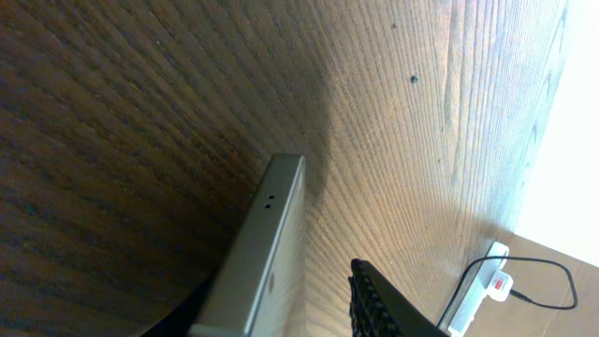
**Question:** depth from camera for the surface at column 525, row 51
**Answer:** 27.2 centimeters.

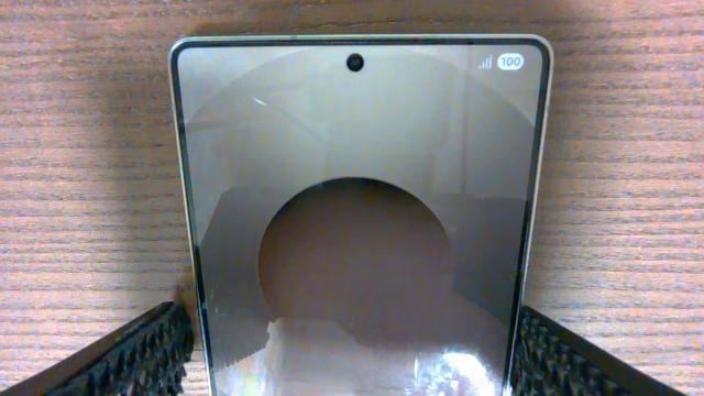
**Question:** depth from camera for the surface at column 416, row 312
**Answer:** 8.8 centimeters.

